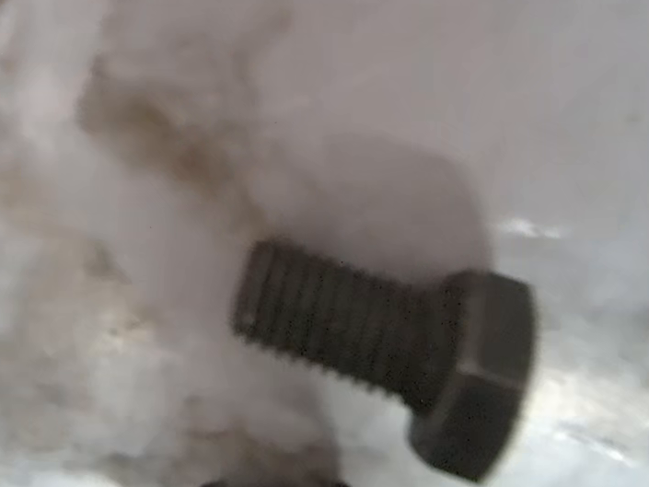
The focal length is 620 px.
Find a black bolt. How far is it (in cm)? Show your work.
Location: (437, 344)
Opposite edges: (237, 295), (525, 391)
Size in pixels = √((525 − 237)² + (391 − 295)²) = 304 px
Actual size ≈ 3.4 cm
Depth = focal length × actual size ÷ size in pixels = 620 × 3.4 ÷ 304 = 6.9 cm
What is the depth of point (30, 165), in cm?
8.2
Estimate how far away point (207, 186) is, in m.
0.082
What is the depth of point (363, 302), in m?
0.075
